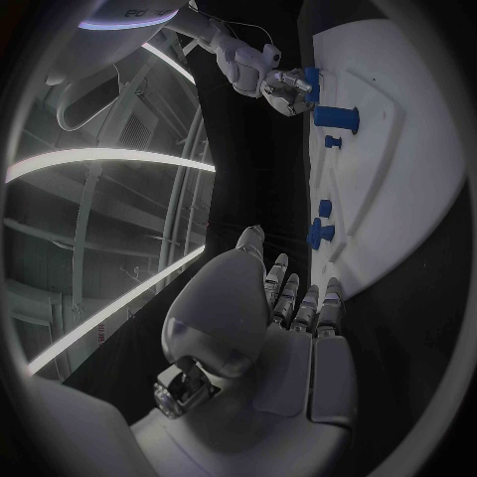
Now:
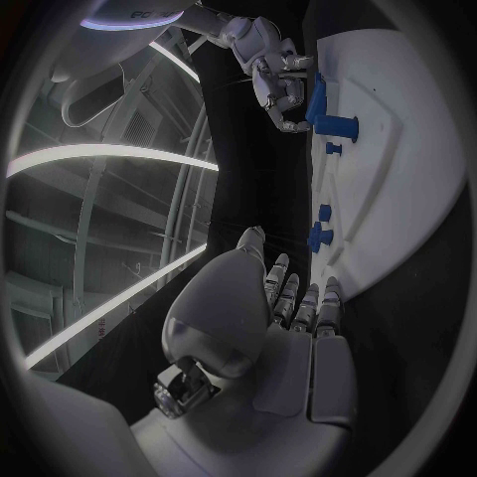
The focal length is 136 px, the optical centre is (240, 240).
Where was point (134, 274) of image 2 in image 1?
[133, 278]
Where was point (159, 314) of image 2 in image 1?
[158, 318]
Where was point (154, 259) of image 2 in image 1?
[152, 263]
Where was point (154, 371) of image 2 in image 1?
[154, 372]
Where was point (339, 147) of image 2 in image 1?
[338, 140]
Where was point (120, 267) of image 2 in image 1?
[119, 272]
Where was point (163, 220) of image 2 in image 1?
[161, 222]
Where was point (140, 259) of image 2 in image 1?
[138, 263]
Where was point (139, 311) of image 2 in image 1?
[138, 315]
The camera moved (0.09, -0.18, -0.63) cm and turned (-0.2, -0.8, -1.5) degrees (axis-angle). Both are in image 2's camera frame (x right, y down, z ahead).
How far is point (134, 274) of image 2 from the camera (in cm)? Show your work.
Same point in image 1: (133, 278)
Lens distortion: too large to triangulate
Depth by eye ≈ 209.0 cm
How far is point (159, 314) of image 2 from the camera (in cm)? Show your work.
Same point in image 1: (158, 318)
Lens distortion: too large to triangulate
Depth by eye ≈ 81.8 cm
